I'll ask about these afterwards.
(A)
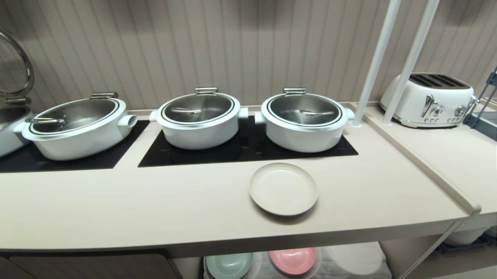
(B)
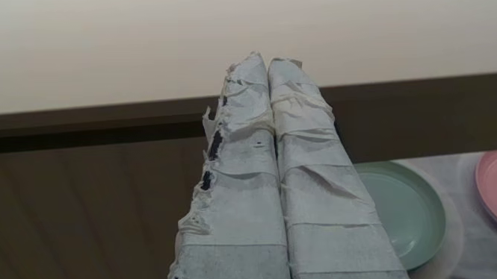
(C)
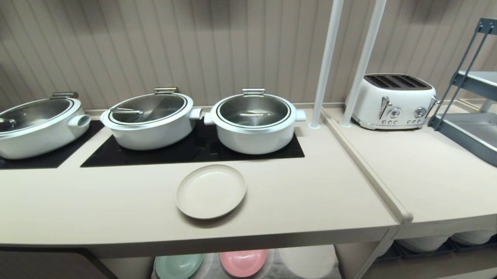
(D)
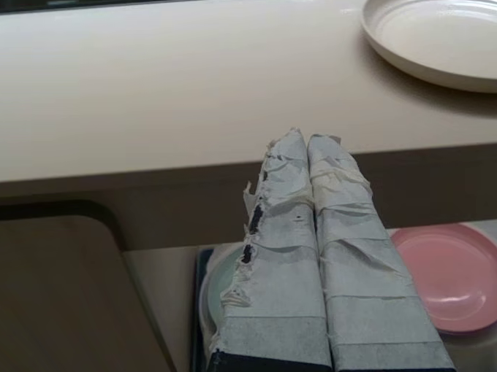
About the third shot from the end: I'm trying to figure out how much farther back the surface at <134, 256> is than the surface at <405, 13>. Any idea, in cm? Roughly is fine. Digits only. 7
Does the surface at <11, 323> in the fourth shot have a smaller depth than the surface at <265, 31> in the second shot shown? No
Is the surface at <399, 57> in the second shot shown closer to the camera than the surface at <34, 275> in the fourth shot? Yes
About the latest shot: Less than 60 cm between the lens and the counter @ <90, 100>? Yes
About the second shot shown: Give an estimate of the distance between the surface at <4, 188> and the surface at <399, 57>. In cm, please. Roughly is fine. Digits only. 31
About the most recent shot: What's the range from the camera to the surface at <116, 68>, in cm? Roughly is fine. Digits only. 43
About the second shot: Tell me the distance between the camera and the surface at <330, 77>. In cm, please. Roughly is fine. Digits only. 34
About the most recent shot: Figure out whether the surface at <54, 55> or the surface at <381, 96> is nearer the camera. surface at <381, 96>
